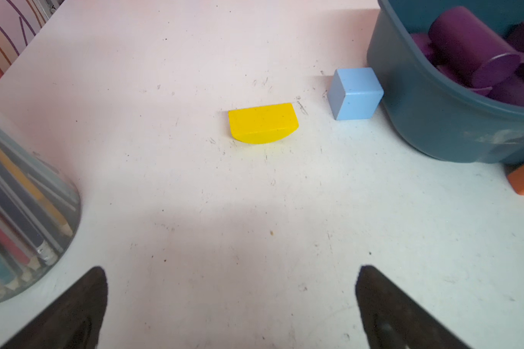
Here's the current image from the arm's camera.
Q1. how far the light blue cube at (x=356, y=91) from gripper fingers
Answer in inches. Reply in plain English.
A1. From the fingertips, the distance to the light blue cube at (x=356, y=91) comes to 6.4 in.

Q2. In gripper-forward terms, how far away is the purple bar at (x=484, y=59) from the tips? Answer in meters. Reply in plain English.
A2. Along the tool axis, the purple bar at (x=484, y=59) sits beyond the tool tip by 0.118 m.

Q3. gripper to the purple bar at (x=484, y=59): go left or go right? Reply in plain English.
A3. The lateral correction needed for the purple bar at (x=484, y=59) is to the right.

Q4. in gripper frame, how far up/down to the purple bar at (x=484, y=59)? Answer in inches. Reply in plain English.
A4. In gripper coordinates, the vertical correction needed to align with the purple bar at (x=484, y=59) is 2.1 in up.

